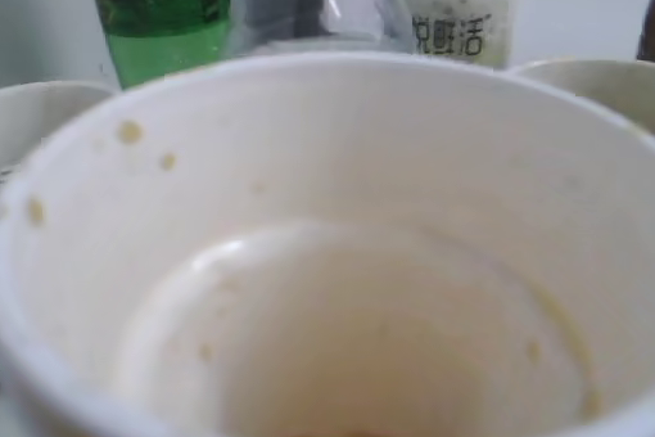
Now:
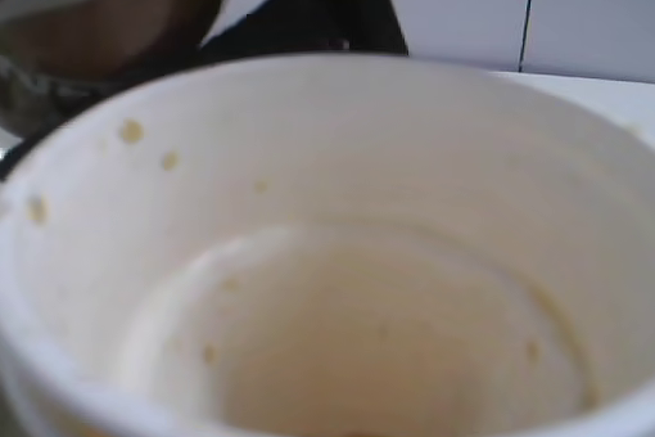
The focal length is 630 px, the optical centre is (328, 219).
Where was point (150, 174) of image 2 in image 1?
moved
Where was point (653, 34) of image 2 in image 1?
out of view
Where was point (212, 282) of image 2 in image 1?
moved
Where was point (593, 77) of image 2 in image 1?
out of view
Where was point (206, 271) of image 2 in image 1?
moved
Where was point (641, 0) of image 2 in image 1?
out of view
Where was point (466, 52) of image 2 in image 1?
out of view
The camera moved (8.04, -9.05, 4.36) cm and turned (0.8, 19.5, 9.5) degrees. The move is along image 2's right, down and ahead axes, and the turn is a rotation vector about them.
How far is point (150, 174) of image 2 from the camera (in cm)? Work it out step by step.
Same point in image 1: it moved, so can't triangulate
Depth: about 8.1 cm
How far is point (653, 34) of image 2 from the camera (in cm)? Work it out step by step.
Same point in image 1: out of view, so can't triangulate
Depth: about 58.1 cm
